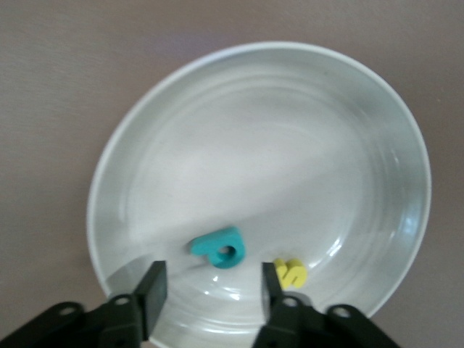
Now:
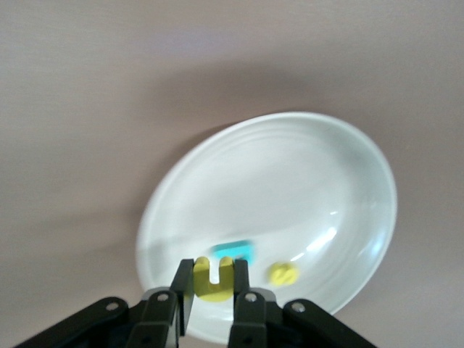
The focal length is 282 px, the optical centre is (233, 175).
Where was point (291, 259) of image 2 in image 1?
[297, 254]
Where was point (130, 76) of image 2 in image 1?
[73, 19]
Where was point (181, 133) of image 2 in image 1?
[143, 91]
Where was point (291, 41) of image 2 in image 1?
out of view
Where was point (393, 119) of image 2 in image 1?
[416, 66]
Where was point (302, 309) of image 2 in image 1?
on the gripper
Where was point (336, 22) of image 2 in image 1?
out of view
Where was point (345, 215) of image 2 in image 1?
[364, 193]
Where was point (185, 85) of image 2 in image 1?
[143, 29]
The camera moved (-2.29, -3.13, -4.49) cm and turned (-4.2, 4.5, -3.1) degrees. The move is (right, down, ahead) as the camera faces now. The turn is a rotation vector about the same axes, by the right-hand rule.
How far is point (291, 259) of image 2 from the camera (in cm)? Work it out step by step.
Same point in image 1: (297, 254)
Lens distortion: small
With the camera's turn undone = (297, 254) rotated by (4.2, -4.5, 3.1) degrees = (270, 234)
Parallax in y = 234 - 259 = -25 px
Pixels from centre = 234 - 175 = 59 px
Depth = (focal length · move down - pixels from centre · move ahead) / parallax = (282 · (-3.13) - 59 · (-4.49)) / (-25) = (-882.66 - (-264.91)) / (-25) = -617.75 / (-25) = 24.7 cm
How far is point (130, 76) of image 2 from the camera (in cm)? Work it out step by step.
Same point in image 1: (73, 19)
Lens distortion: small
With the camera's turn undone = (73, 19) rotated by (4.2, -4.5, 3.1) degrees = (44, -28)
Parallax in y = -28 - 76 = -104 px
Pixels from centre = -28 - 175 = -203 px
Depth = (focal length · move down - pixels from centre · move ahead) / parallax = (282 · (-3.13) - (-203) · (-4.49)) / (-104) = (-882.66 - 911.47) / (-104) = -1794.13 / (-104) = 17.3 cm
